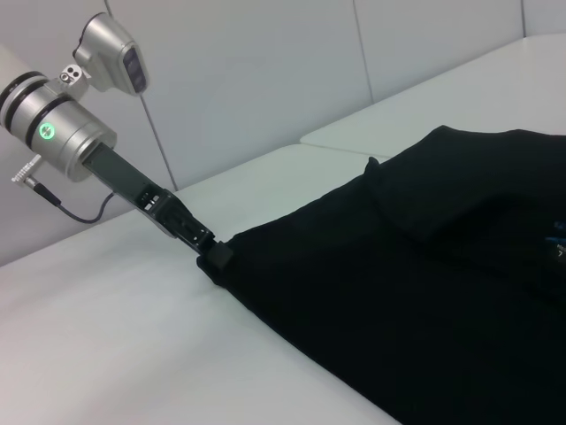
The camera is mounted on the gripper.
1. How do the pale panelled wall seen at column 266, row 72 and the spot at column 179, row 252 compare, which is closer to the camera?
The spot at column 179, row 252.
2. Find the real distance, not the image one, between the spot at column 332, row 323 and the spot at column 255, row 88.
54.3cm.
3. In this picture, how far from the camera is the spot at column 332, row 323?
37.7cm.
